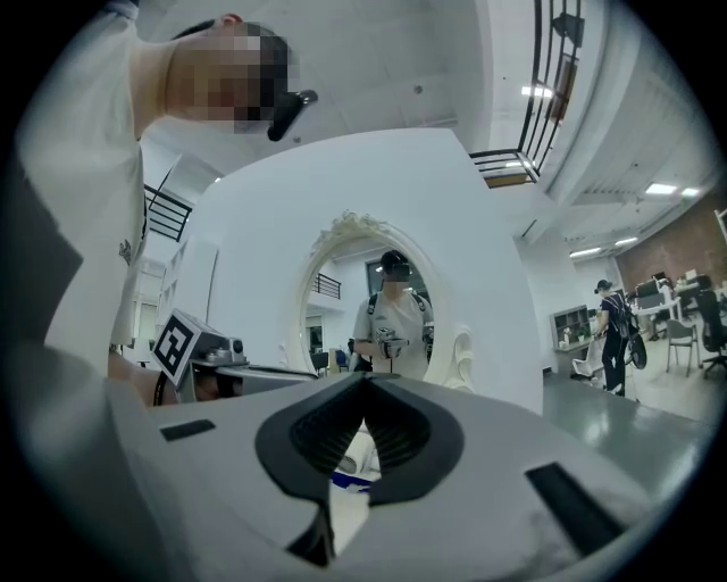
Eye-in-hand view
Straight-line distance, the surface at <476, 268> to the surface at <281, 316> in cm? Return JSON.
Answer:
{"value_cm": 68.7}
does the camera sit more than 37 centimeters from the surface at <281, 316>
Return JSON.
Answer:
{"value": true}
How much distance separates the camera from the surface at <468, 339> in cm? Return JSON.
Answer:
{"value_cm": 36.9}
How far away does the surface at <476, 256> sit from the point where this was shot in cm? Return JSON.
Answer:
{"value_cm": 42.9}
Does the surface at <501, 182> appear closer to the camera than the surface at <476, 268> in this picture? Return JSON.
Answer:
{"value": false}
